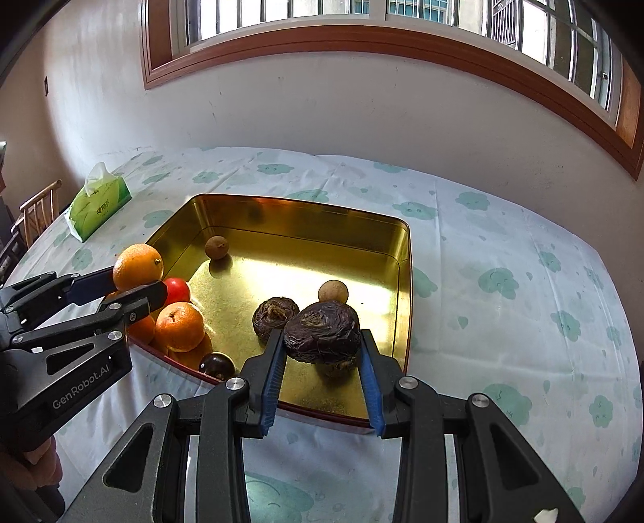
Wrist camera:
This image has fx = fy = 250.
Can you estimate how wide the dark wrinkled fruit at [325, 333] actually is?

3.5 centimetres

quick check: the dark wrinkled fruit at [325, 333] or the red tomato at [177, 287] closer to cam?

The dark wrinkled fruit

